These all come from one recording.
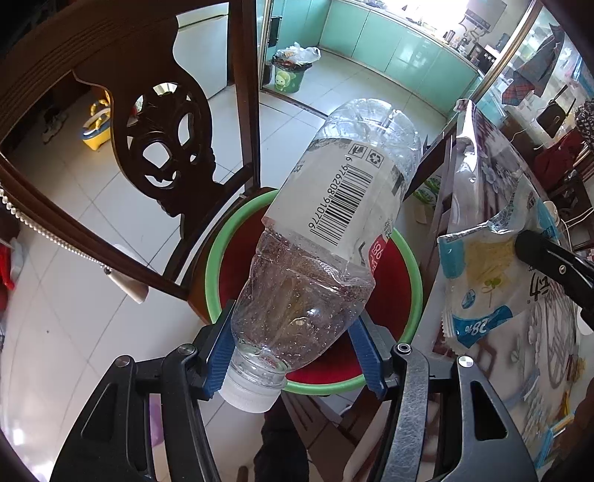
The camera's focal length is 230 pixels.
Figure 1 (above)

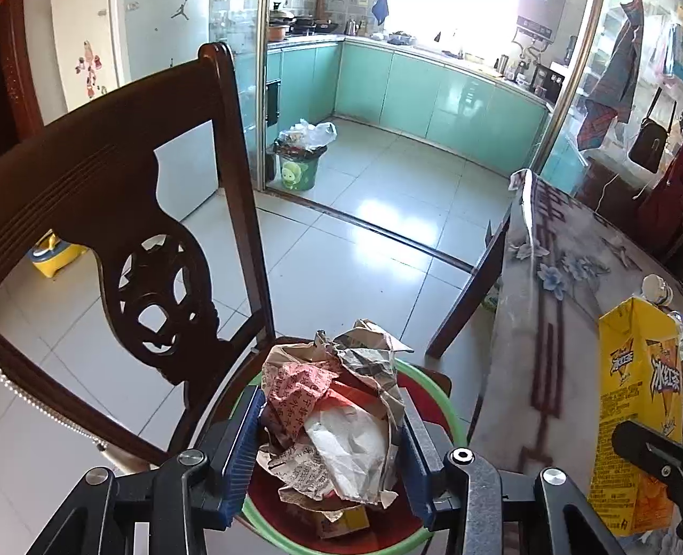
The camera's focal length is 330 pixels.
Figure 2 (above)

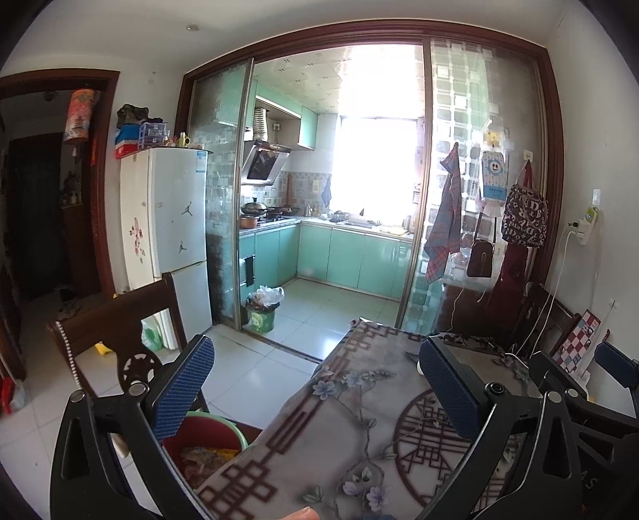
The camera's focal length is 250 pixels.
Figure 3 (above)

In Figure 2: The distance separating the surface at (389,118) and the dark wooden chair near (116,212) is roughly 261.8 centimeters.
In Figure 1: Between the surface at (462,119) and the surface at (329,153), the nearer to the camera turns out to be the surface at (329,153).
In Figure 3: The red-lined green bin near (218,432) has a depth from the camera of 48.6 centimeters.
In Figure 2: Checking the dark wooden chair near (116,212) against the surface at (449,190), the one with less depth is the dark wooden chair near (116,212).
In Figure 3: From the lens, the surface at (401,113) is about 247.8 centimeters away.
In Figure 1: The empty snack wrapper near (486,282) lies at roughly 9.4 centimeters from the camera.
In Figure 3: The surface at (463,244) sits 106.1 centimeters from the camera.
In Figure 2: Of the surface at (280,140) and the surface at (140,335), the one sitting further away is the surface at (280,140).
